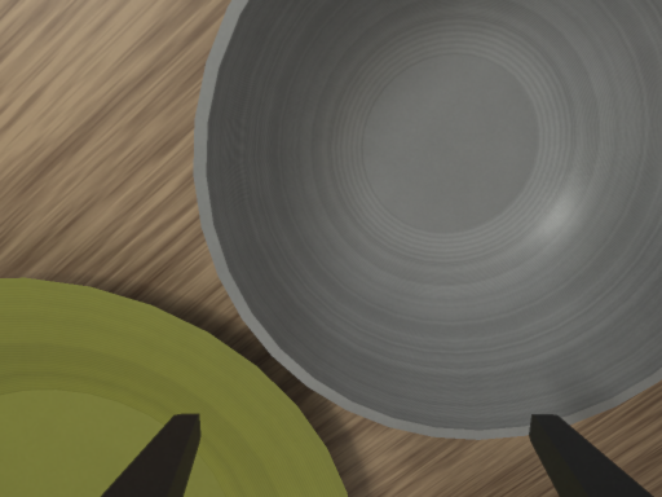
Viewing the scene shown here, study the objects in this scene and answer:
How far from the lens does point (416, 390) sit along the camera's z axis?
16.7 centimetres

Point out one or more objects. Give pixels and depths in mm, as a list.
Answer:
- bowl [441,202]: 194 mm

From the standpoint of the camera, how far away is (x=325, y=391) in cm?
15.1

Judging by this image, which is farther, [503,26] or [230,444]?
[230,444]

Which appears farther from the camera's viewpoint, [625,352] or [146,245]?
[146,245]

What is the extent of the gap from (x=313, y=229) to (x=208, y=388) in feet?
0.226

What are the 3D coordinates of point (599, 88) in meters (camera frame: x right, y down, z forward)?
(0.082, -0.049, 0.176)

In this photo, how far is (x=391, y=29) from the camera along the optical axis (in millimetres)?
174

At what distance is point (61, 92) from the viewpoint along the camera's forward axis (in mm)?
184

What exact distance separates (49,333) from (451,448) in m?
0.155

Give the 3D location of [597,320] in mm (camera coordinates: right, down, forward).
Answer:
(81, 22, 174)

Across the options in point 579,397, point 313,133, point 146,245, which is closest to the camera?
point 579,397

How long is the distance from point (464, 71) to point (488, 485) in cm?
16.1

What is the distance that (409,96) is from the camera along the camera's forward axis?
0.183 meters

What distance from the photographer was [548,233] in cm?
19.2

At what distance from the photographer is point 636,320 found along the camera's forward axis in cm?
16.6

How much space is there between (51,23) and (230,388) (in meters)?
0.131

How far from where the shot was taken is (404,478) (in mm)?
230
